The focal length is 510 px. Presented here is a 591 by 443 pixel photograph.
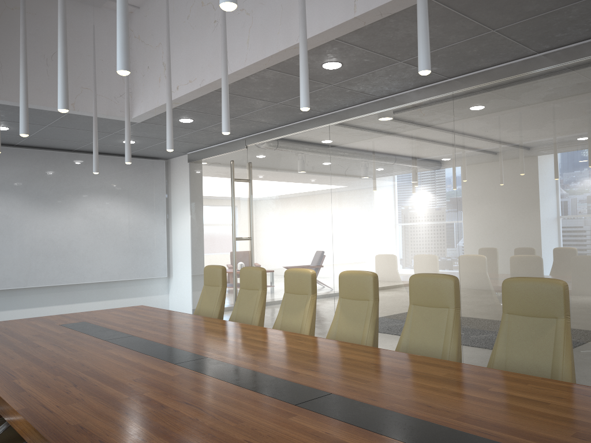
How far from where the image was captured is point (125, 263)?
10.2 meters

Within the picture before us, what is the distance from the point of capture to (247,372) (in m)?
3.15

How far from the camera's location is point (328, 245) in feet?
24.3

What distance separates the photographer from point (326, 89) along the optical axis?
616 cm

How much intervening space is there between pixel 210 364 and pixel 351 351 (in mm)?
1005

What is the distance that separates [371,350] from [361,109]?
406 cm

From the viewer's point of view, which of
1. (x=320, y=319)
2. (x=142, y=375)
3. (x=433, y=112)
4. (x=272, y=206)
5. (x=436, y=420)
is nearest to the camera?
(x=436, y=420)

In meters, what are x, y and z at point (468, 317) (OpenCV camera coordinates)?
(1.95, 1.08, 5.74)

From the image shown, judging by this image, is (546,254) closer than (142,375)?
No

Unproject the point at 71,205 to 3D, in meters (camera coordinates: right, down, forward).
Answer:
(-4.20, -0.31, 9.59)

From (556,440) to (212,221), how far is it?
26.9 feet

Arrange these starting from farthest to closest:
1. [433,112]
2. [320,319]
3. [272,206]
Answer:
[272,206], [320,319], [433,112]

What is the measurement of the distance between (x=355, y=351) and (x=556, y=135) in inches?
123

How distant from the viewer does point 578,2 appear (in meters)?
4.00

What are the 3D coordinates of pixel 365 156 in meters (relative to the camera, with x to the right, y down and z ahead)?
(0.94, -0.87, 6.89)

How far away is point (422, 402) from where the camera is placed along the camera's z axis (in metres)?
2.50

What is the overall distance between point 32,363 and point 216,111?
4.37m

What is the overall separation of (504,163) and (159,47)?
449 centimetres

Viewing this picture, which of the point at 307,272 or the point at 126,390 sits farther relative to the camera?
the point at 307,272

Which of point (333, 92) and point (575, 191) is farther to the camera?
point (333, 92)

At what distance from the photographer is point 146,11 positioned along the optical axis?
6.97 metres

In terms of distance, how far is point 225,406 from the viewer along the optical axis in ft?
8.30

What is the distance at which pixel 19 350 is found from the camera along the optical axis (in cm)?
400
